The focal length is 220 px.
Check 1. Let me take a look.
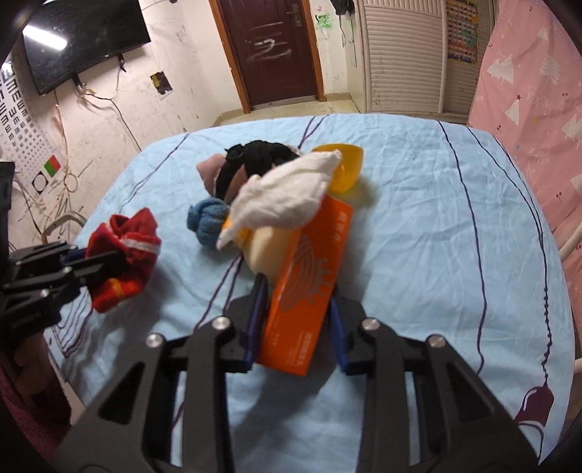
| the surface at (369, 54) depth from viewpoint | 1.229 m |
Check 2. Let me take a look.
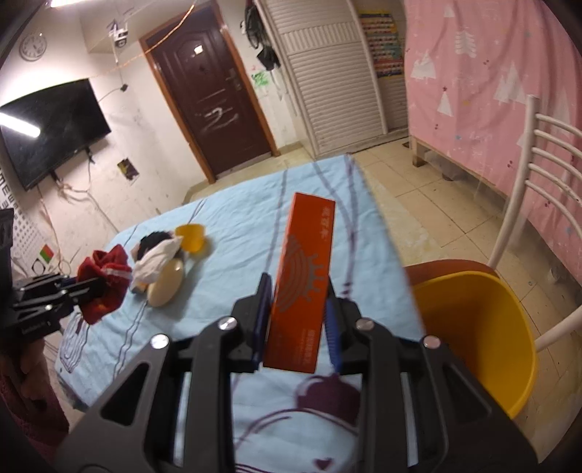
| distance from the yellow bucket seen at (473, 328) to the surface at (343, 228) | 0.320 m |
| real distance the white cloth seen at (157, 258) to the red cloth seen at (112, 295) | 0.069 m |
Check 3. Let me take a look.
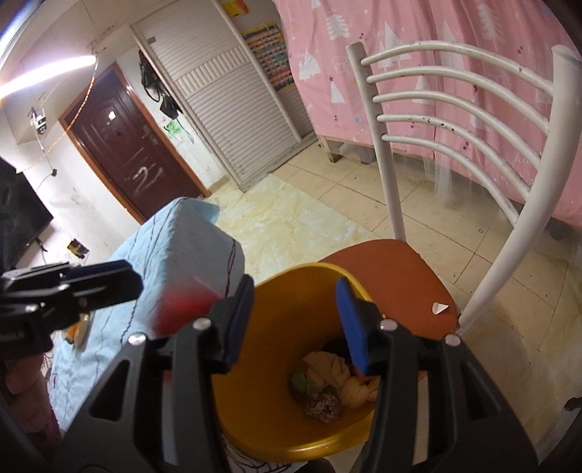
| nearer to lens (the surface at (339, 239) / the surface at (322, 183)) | The surface at (339, 239) |
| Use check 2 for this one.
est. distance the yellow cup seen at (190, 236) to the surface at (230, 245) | 0.056 m |
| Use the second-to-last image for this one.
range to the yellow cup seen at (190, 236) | 0.263 m |
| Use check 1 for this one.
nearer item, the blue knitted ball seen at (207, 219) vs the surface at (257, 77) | The blue knitted ball seen at (207, 219) |
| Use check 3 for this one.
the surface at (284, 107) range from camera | 1.910 m |
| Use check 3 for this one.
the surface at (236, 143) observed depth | 1.827 m |
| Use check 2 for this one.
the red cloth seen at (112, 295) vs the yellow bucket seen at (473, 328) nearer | The red cloth |
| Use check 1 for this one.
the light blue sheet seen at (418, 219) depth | 0.146 m |
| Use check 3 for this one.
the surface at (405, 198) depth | 1.123 m |
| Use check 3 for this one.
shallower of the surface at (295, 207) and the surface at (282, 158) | The surface at (295, 207) |
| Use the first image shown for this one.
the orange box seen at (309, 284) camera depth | 0.099 m |
